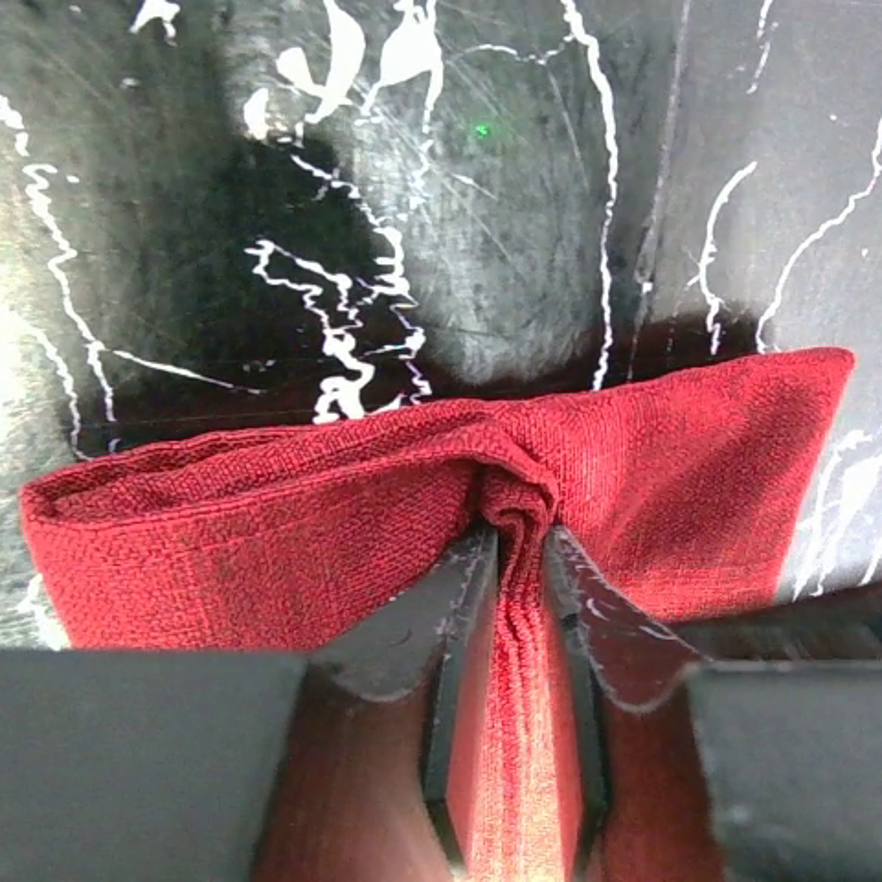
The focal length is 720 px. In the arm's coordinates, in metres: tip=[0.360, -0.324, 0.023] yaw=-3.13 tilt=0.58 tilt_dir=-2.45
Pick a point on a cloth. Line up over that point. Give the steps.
Cloth: pixel (252, 541)
Spot straight below the gripper: (517, 540)
Offset right in the picture ~ -0.051 m
Offset up in the picture ~ 0.018 m
Picture right, in the arm's axes = (cos(yaw), sin(yaw)) = (cos(-3.13), sin(-3.13)) = (-1.000, -0.012)
Picture up, in the arm's axes = (-sin(yaw), cos(yaw)) = (0.012, -1.000)
Move = offset right * picture right + offset up * picture up = -0.051 * (-1.000, -0.012) + 0.018 * (0.012, -1.000) = (0.051, -0.017) m
Target = tip + move = (0.360, -0.324) + (0.051, -0.017) = (0.411, -0.341) m
Distance to move = sqrt(0.051**2 + (-0.017)**2) = 0.054 m
Lined up before moving (within 0.02 m)? 0.054 >= 0.02, so no
